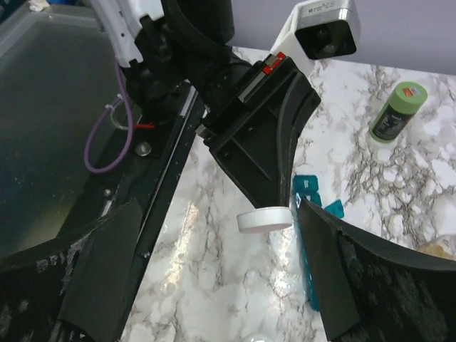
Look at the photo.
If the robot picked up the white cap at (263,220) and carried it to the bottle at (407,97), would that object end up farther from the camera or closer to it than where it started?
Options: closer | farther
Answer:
farther
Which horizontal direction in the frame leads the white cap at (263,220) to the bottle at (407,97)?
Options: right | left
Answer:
right
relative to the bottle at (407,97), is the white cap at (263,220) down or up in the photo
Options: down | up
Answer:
down
